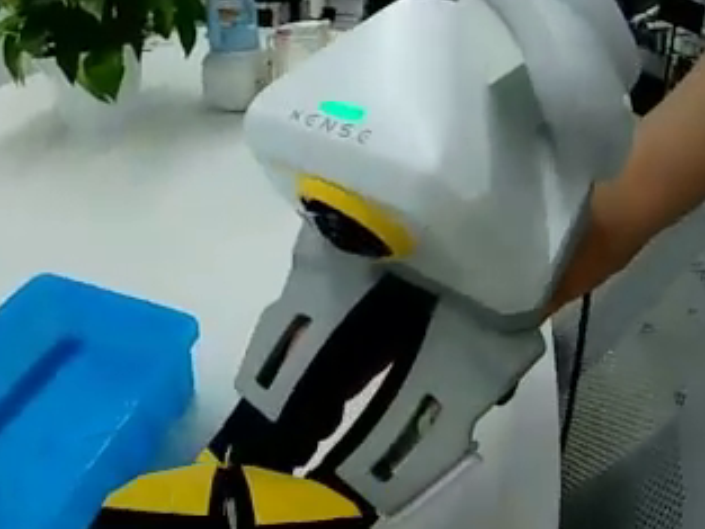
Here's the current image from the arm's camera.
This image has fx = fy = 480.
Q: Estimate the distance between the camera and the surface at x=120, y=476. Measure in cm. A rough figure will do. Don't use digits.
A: Nineteen centimetres.
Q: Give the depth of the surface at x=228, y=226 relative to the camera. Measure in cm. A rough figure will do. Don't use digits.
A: Forty-two centimetres.
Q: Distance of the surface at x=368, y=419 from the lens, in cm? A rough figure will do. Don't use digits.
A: Thirteen centimetres.
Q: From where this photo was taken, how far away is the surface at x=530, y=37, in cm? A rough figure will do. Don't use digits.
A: Seven centimetres.
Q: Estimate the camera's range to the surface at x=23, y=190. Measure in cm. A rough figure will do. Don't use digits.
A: Forty-five centimetres.
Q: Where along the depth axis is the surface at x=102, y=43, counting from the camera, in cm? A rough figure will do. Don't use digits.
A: Fifty centimetres.
